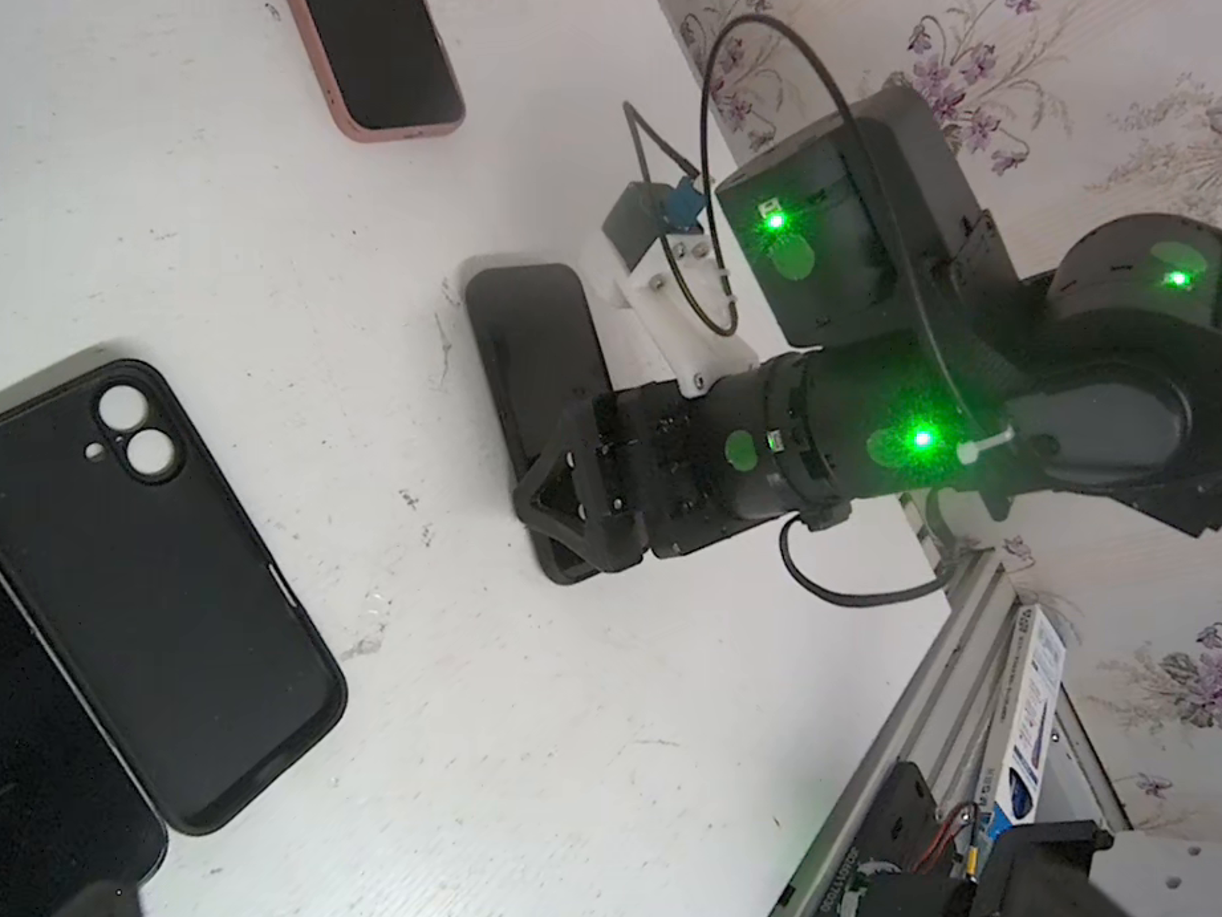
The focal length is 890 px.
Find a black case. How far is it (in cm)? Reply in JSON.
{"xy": [139, 569], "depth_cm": 31.5}
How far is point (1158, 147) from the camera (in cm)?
55.7
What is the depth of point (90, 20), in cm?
36.0
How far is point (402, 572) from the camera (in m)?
0.385
